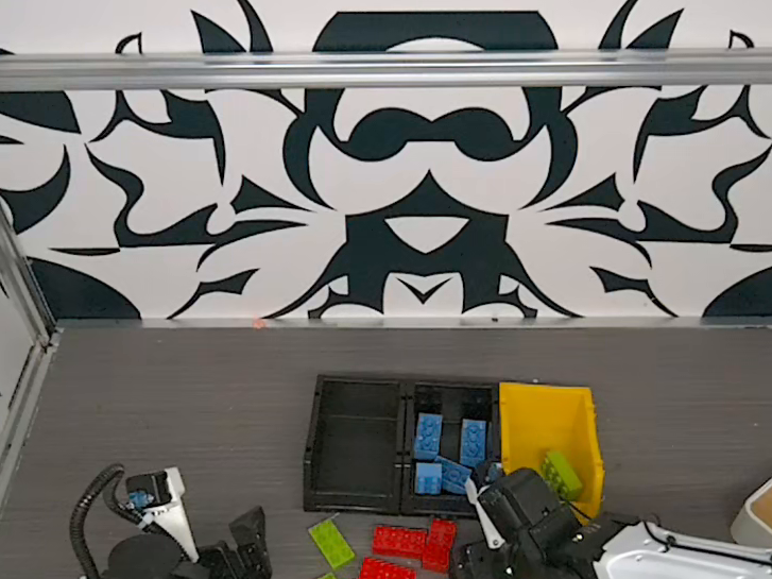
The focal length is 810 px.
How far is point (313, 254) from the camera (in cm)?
118.5
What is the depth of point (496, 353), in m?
1.246
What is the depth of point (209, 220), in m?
1.143
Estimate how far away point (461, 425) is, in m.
1.091
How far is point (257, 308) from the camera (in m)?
1.267
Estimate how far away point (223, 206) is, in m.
1.124
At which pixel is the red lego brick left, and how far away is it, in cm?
(397, 541), 98.1 cm
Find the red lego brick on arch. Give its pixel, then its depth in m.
(388, 575), 0.933 m
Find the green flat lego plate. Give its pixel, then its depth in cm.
(326, 535), 100.2 cm
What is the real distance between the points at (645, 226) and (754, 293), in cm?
23.0
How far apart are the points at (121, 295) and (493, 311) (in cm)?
58.0
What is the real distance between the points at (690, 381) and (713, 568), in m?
0.689
